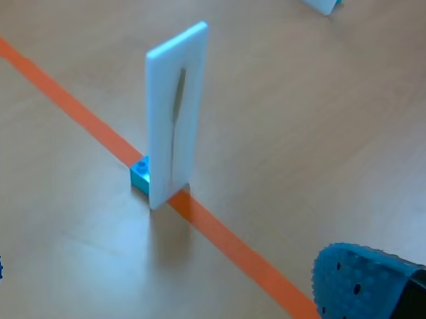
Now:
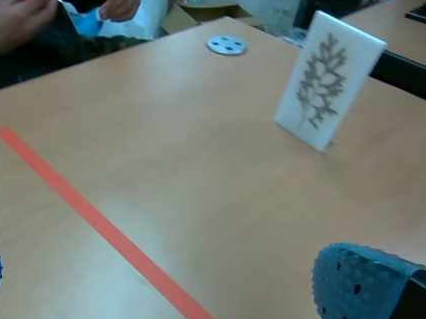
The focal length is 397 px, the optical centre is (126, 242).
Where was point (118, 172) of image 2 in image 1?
[96, 56]
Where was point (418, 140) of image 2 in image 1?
out of view
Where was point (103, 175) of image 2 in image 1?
[80, 60]
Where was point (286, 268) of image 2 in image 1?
[274, 144]
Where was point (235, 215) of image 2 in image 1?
[222, 92]
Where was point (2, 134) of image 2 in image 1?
out of view
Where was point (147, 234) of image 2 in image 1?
[125, 118]
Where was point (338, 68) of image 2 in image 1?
out of view
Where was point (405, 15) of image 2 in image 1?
out of view
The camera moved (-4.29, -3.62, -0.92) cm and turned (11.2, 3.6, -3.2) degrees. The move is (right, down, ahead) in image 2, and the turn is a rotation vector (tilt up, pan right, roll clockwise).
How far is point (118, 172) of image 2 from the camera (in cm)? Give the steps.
Same point in image 1: (96, 56)
Lens distortion: small
Corrected for the turn = (96, 56) rotated by (-11.2, -3.6, 3.2) degrees = (81, 141)
Parallax in x = 81 − 118 = -37 px
Pixels from centre = 81 − 126 = -45 px
Depth = (focal length × move right − pixels from centre × move ahead) ÷ parallax = (397 × (-4.29) − (-45) × (-0.92)) ÷ (-37) = (-1703.13 − 41.4) ÷ (-37) = -1744.53 ÷ (-37) = 47.1 cm
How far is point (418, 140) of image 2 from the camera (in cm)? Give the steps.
Same point in image 1: out of view, so can't triangulate
Depth by eye ≈ 54.7 cm
